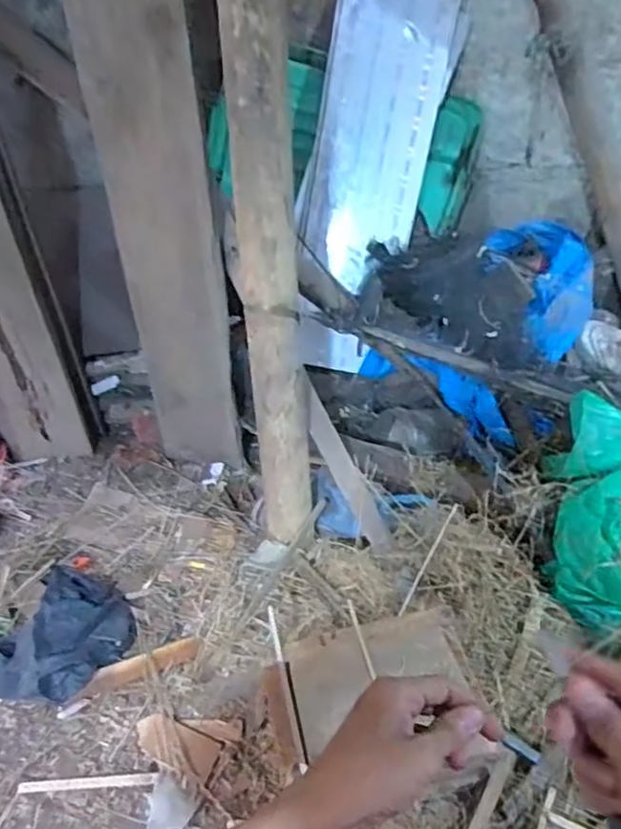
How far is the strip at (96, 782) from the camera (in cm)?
87.8
